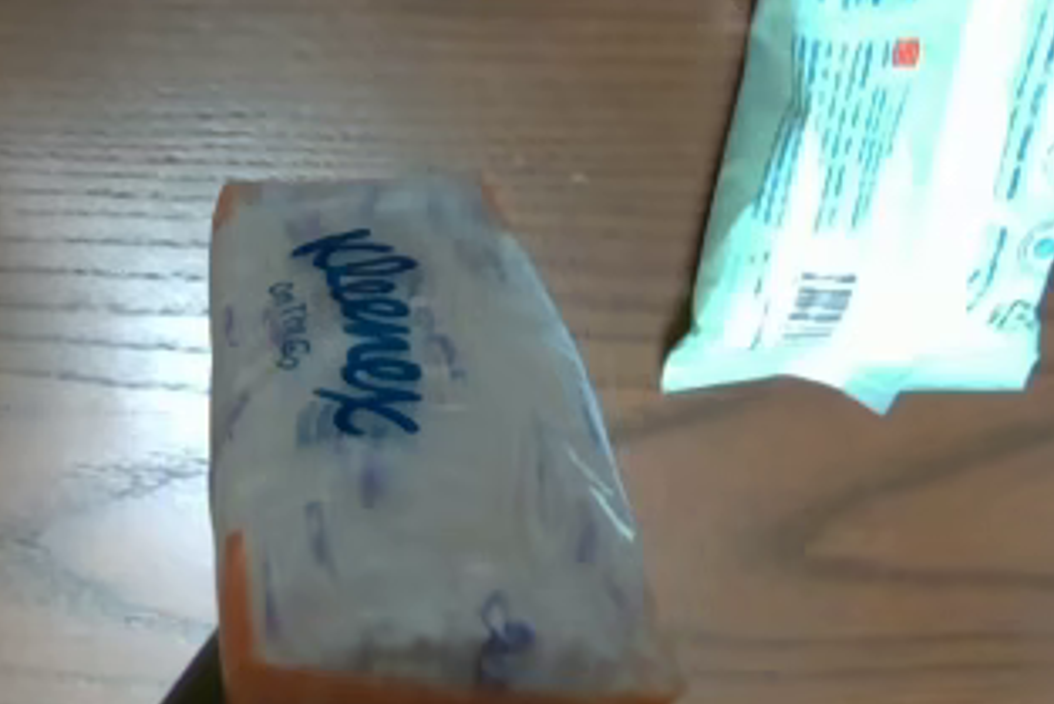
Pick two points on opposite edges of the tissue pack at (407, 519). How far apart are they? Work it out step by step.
Actual size ~ 2.6 cm
Opposite edges: (214, 526), (631, 513)
Size in pixels = sqrt((631 - 214)**2 + (526 - 513)**2) = 417 px
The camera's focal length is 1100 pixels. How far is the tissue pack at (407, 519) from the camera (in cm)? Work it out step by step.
Distance from the camera = focal length * actual size / size in pixels = 1100 * 2.6 / 417 = 6.9 cm
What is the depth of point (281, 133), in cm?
22.7
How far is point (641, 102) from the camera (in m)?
0.230
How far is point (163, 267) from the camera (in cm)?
23.7
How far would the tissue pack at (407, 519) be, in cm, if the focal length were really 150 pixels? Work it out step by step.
Distance from the camera = focal length * actual size / size in pixels = 150 * 2.6 / 417 = 0.9 cm
